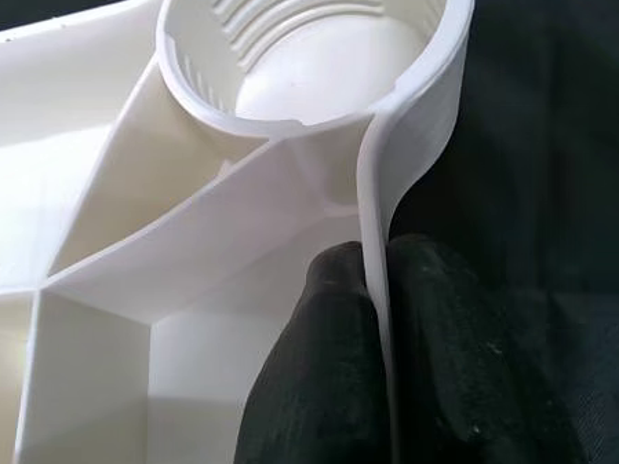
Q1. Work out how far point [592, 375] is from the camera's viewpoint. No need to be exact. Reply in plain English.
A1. The range from the camera to point [592, 375] is 11cm.

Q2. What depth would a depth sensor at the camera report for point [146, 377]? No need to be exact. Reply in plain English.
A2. Measured from the camera, point [146, 377] is 13cm away.

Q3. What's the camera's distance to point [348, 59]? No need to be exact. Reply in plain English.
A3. In this image, the depth of point [348, 59] is roughly 14cm.

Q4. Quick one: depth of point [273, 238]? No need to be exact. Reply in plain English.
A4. The camera sees point [273, 238] at a depth of 12cm.

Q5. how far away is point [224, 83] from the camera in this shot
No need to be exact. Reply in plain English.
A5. The image puts point [224, 83] at a depth of 14cm.

